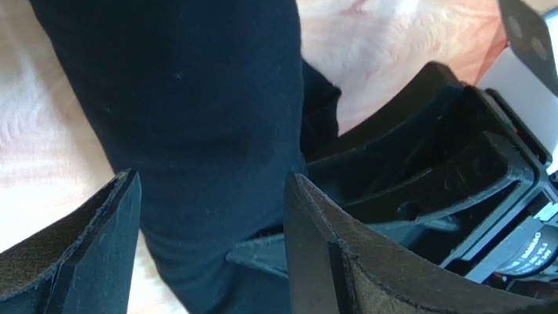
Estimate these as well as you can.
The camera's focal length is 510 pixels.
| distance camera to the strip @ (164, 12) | 0.136 m |
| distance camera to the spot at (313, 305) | 0.109 m |
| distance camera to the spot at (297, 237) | 0.128 m |
